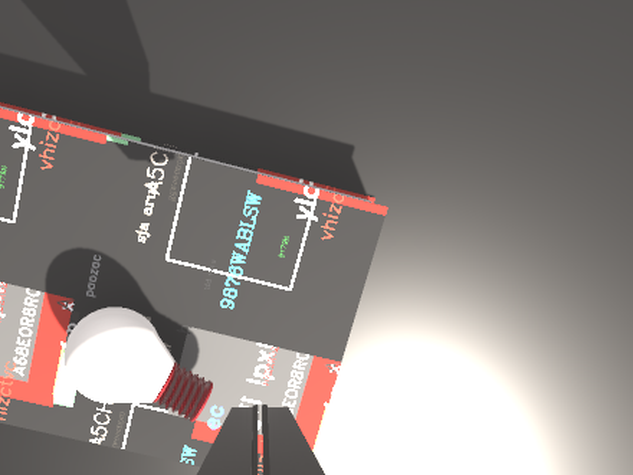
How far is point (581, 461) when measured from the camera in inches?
11.62

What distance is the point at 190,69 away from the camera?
0.242 m

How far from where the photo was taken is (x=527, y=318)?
27.8 centimetres

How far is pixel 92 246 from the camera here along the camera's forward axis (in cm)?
22.6

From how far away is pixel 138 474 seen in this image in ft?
0.903

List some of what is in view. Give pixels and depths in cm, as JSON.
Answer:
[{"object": "bulb", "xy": [130, 364], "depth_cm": 20.3}, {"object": "book", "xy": [92, 239], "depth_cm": 22.5}]

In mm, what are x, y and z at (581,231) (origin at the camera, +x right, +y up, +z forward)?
(114, 3, 272)

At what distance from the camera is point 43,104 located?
0.238 meters

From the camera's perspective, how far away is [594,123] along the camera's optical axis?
26.3cm

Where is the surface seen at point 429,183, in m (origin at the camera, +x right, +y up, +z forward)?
(0.047, 0.023, 0.261)

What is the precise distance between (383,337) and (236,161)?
0.332 feet

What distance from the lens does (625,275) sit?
278mm
